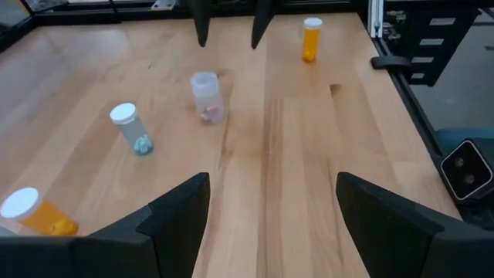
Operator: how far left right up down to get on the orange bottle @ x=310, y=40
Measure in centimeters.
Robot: 8.2 cm right, 7.0 cm up
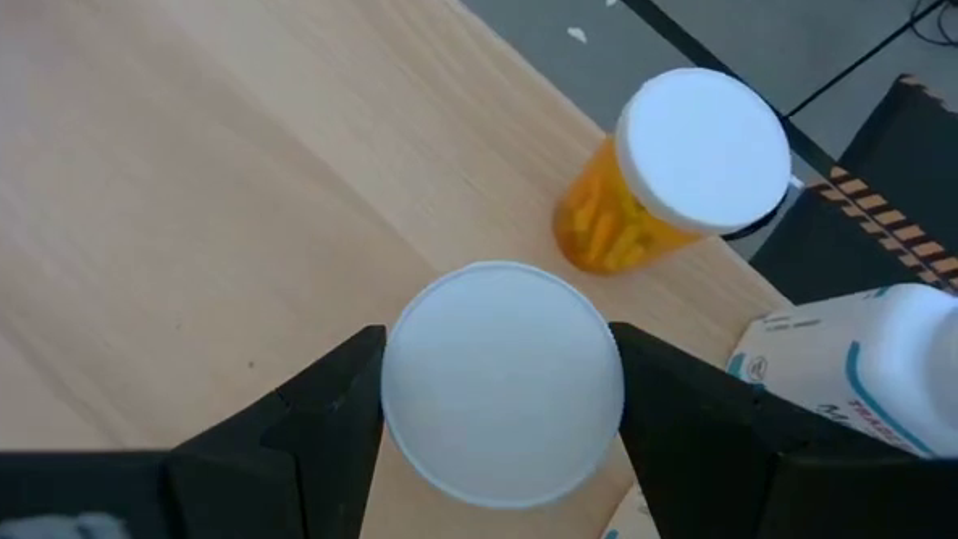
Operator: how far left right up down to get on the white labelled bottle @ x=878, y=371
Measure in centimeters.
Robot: 9.9 cm right, 1.8 cm down
